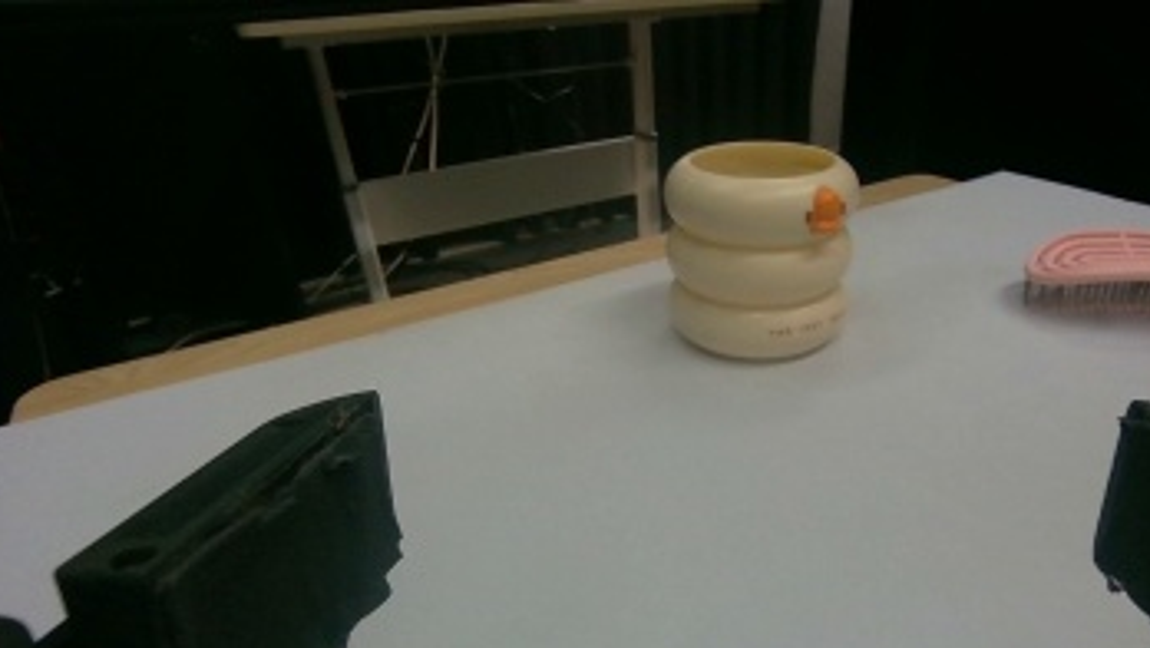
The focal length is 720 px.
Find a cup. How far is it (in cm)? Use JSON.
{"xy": [765, 249], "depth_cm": 36.0}
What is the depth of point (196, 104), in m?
1.418
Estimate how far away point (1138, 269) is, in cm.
41.0
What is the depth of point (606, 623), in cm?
24.5
